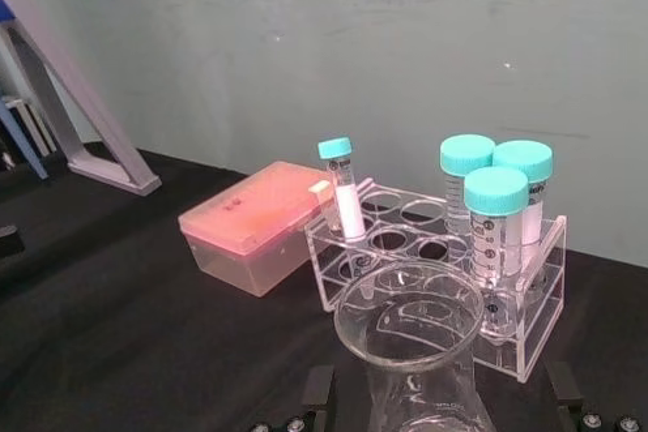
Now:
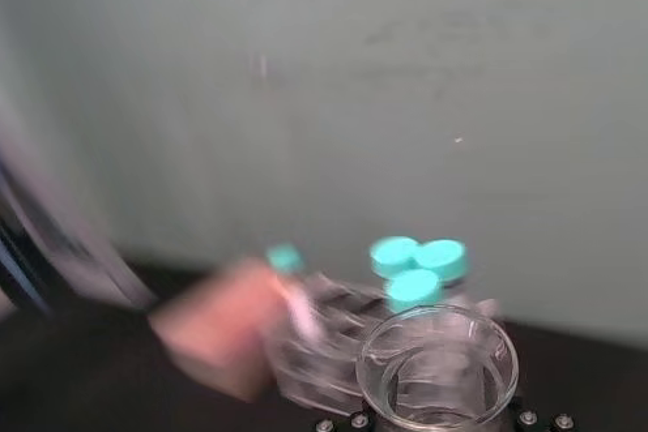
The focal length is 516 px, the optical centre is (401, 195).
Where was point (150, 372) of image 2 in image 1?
[157, 259]
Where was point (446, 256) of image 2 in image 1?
[534, 155]
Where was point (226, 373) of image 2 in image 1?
[243, 266]
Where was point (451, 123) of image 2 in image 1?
[504, 44]
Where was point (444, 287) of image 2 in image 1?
[530, 190]
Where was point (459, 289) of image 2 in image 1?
[539, 196]
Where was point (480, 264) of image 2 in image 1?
hidden
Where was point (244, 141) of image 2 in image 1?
[269, 42]
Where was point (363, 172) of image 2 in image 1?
[396, 90]
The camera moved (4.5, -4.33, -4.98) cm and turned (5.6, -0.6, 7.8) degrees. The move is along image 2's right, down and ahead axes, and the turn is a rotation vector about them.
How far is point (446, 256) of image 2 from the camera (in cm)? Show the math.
In image 1: (534, 155)
Lens distortion: small
With the camera's turn undone = (534, 155) rotated by (-5.6, 0.6, -7.8) degrees = (536, 187)
Parallax in x = 536 - 446 = 90 px
Pixels from centre = 536 - 401 = 135 px
Depth = (focal length · move right - pixels from centre · move ahead) / parallax = (516 · 4.5 - 135 · (-4.98)) / 90 = (2322 - (-672.3)) / 90 = 2994.3 / 90 = 33.3 cm
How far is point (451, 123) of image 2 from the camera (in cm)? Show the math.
In image 1: (504, 44)
Lens distortion: small
With the camera's turn undone = (504, 44) rotated by (-5.6, 0.6, -7.8) degrees = (489, 84)
Parallax in y = 84 - 123 = -39 px
Pixels from centre = 84 - 195 = -111 px
Depth = (focal length · move down - pixels from centre · move ahead) / parallax = (516 · (-4.33) - (-111) · (-4.98)) / (-39) = (-2234.28 - 552.78) / (-39) = -2787.06 / (-39) = 71.5 cm
